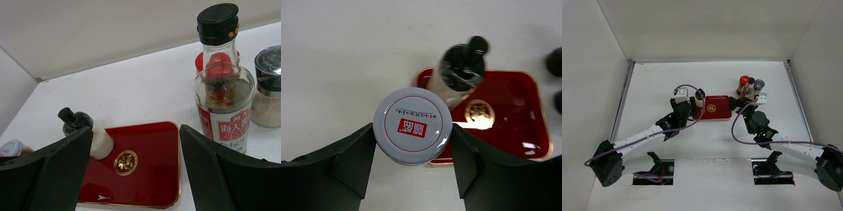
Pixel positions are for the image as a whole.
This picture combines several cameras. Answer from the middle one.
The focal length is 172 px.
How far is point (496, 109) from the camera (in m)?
0.32
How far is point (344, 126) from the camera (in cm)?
27.8
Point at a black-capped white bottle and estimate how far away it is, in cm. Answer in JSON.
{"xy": [459, 70], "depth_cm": 20.2}
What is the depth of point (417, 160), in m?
0.12
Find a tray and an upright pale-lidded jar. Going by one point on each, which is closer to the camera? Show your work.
Tray: pixel (509, 100), depth ~ 33.1 cm
Upright pale-lidded jar: pixel (413, 123), depth ~ 13.1 cm
Compare the depths: 13.1 < 33.1
Answer: upright pale-lidded jar
